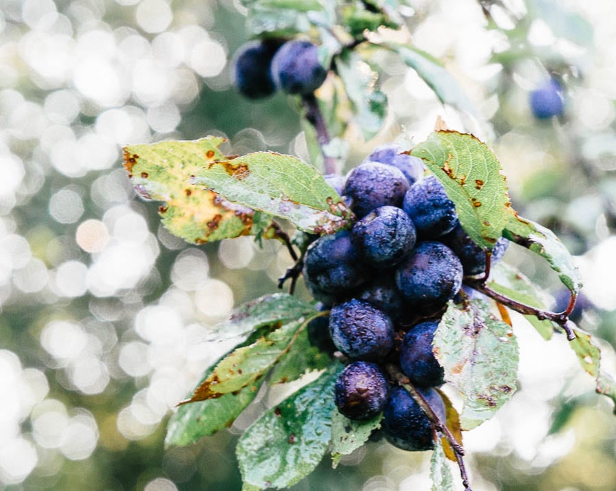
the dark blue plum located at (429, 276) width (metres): 0.02
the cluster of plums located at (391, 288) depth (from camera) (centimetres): 27
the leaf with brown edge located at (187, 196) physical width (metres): 0.04
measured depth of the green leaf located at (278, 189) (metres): 0.26
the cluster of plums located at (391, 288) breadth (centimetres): 6
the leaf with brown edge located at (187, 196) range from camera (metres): 0.29
